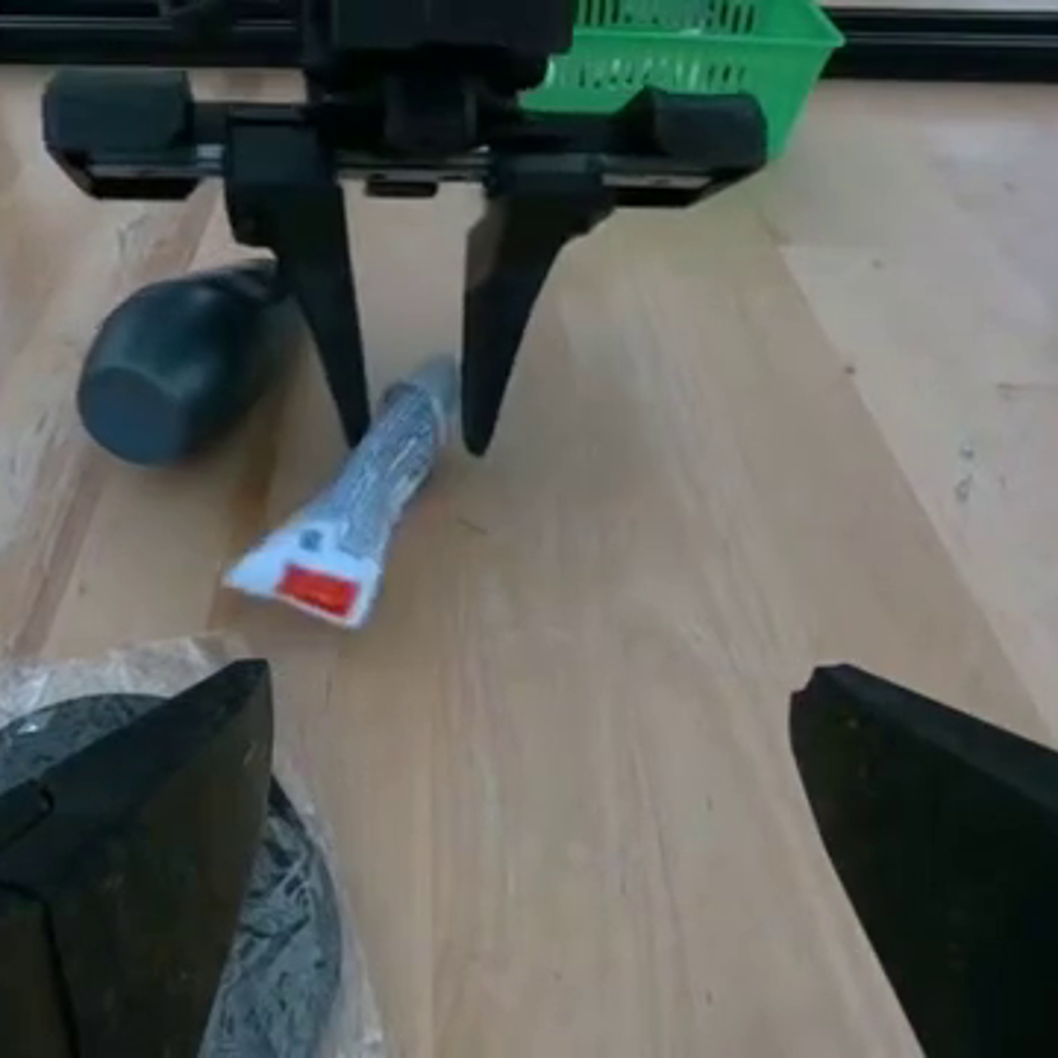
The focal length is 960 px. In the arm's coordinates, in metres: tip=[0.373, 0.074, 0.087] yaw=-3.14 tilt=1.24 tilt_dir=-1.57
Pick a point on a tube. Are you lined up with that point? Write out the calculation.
Tube: pixel (360, 504)
Where the gripper would land if lowered vertically: (499, 1032)
Offset right in the picture ~ -0.030 m
Offset up in the picture ~ 0.112 m
Picture right, in the arm's axes = (cos(yaw), sin(yaw)) = (cos(-3.14), sin(-3.14)) = (-1.000, -0.002)
Picture up, in the arm's axes = (-sin(yaw), cos(yaw)) = (0.002, -1.000)
Move = offset right * picture right + offset up * picture up = -0.030 * (-1.000, -0.002) + 0.112 * (0.002, -1.000) = (0.030, -0.112) m
New position = tip + move = (0.373, 0.074) + (0.030, -0.112) = (0.403, -0.038) m
Distance to move = sqrt(0.030**2 + (-0.112)**2) = 0.116 m
Lined up (within 0.02 m)? 0.116 >= 0.02, so no
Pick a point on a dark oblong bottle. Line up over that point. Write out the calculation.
Dark oblong bottle: pixel (174, 360)
Where the gripper would land if lowered vertically: (499, 1032)
Offset right in the picture ~ -0.078 m
Offset up in the picture ~ 0.144 m
Picture right, in the arm's axes = (cos(yaw), sin(yaw)) = (cos(-3.14), sin(-3.14)) = (-1.000, -0.002)
Picture up, in the arm's axes = (-sin(yaw), cos(yaw)) = (0.002, -1.000)
Move = offset right * picture right + offset up * picture up = -0.078 * (-1.000, -0.002) + 0.144 * (0.002, -1.000) = (0.078, -0.144) m
New position = tip + move = (0.373, 0.074) + (0.078, -0.144) = (0.451, -0.070) m
Distance to move = sqrt(0.078**2 + (-0.144)**2) = 0.164 m
Lined up before the move (within 0.02 m)? 0.164 >= 0.02, so no
